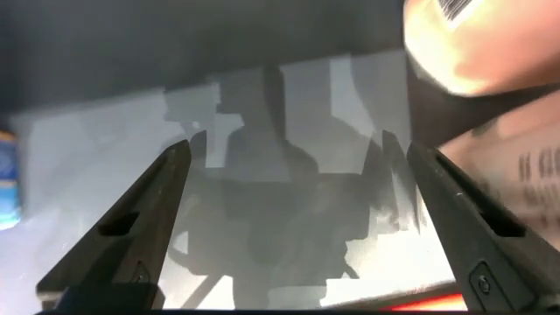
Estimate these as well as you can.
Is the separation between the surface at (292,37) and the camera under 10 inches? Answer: Yes
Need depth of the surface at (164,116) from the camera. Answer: About 6.6 inches
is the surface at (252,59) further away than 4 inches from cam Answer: Yes
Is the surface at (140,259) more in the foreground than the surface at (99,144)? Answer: Yes
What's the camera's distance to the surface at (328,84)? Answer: About 6.8 inches
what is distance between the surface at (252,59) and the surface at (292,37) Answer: About 1.1 inches
